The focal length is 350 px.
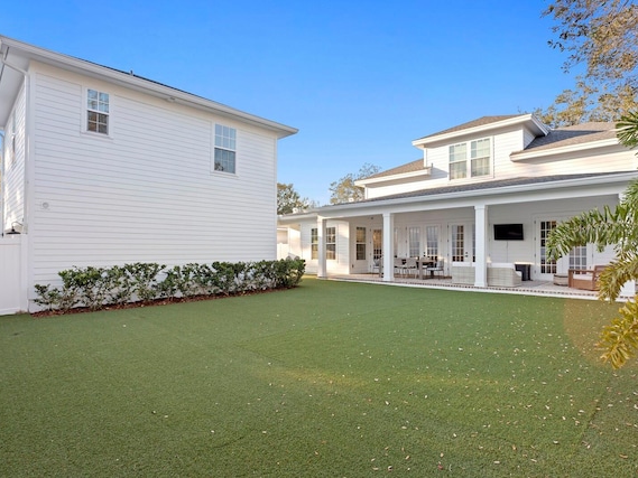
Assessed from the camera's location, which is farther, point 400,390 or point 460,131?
point 460,131

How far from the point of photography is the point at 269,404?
305cm

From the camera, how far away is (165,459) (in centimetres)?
227

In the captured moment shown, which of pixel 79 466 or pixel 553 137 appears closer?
pixel 79 466

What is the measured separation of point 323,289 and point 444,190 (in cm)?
550

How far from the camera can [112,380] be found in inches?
144

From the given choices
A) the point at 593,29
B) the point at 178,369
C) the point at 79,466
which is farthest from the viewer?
the point at 593,29

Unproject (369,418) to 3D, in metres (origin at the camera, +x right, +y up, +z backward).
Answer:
(0.41, -1.43, -2.81)

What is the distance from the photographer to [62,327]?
20.0 feet

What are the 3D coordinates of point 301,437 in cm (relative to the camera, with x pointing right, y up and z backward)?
(-13, -142, -252)

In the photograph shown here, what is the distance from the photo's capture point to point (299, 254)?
61.2 feet

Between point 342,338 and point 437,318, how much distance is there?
7.90 ft

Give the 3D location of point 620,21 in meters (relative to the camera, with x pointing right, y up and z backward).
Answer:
(6.32, 4.55, -7.31)

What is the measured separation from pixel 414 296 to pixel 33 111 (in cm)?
995

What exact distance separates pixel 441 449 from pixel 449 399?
0.85 m

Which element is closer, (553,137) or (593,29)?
(593,29)

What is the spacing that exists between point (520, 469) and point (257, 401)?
203 centimetres

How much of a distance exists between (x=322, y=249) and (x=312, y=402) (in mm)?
12332

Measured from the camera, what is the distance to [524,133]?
1331 centimetres

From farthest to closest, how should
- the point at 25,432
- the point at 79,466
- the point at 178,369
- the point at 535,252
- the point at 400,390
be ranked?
1. the point at 535,252
2. the point at 178,369
3. the point at 400,390
4. the point at 25,432
5. the point at 79,466

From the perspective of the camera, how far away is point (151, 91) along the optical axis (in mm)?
9219

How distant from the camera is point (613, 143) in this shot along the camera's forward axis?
11275 millimetres

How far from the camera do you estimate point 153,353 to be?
460 centimetres
